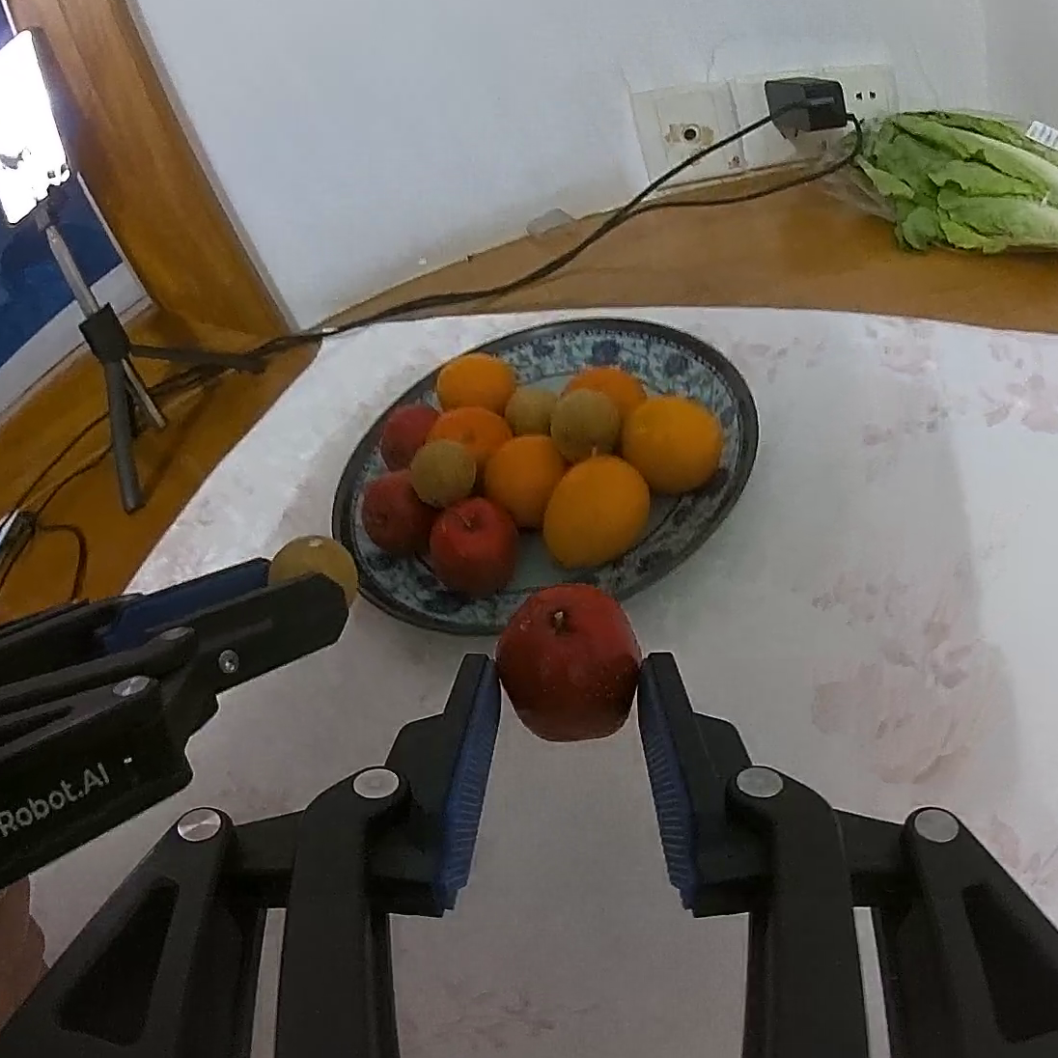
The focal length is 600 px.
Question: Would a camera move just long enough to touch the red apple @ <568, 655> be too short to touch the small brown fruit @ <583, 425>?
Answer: yes

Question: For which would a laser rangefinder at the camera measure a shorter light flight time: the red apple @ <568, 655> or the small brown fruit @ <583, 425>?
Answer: the red apple

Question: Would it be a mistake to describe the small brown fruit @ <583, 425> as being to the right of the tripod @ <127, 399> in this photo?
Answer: no

